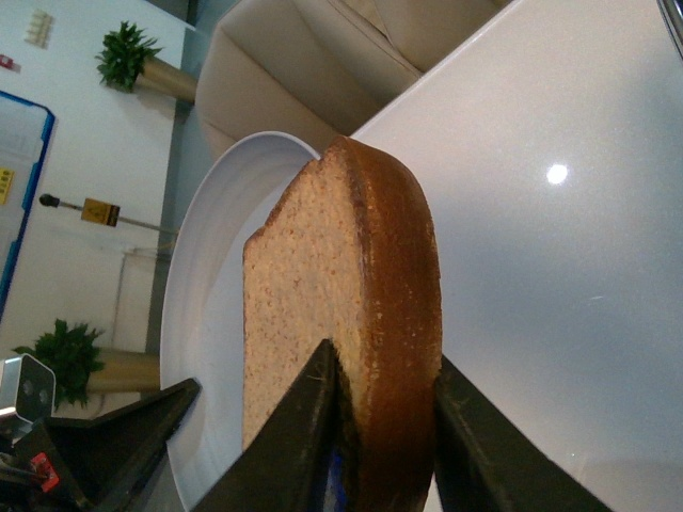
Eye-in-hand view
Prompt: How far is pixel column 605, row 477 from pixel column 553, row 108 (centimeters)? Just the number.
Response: 30.8

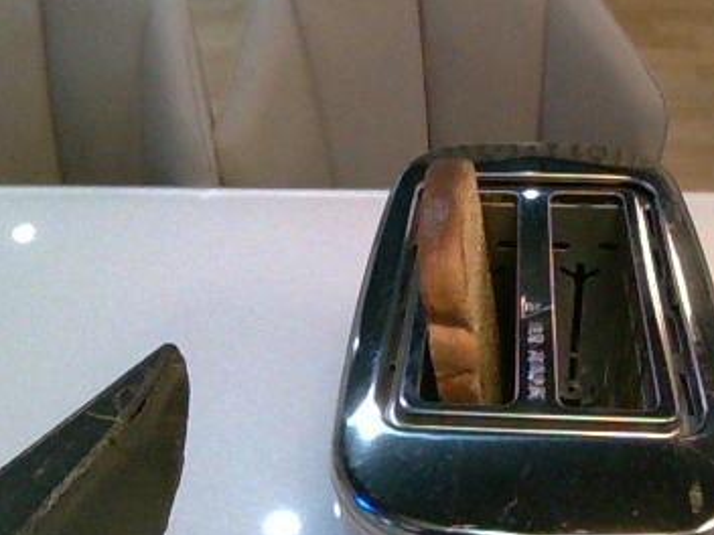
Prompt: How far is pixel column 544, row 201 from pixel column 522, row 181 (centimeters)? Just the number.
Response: 1.7

